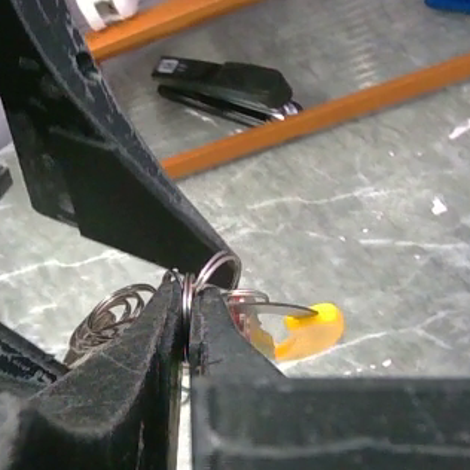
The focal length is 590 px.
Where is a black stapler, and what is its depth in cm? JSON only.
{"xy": [249, 94], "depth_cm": 50.0}
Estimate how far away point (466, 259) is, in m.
0.463
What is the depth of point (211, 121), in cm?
57.7
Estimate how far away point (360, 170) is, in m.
0.516
